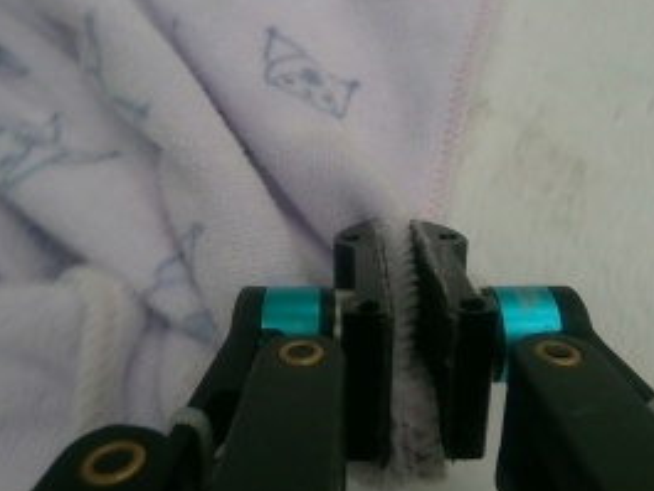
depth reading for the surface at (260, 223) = 11.1cm
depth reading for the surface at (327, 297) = 8.5cm
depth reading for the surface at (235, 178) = 11.7cm
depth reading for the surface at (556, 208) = 13.0cm
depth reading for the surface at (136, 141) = 13.3cm
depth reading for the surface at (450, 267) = 8.6cm
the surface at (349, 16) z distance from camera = 15.6cm
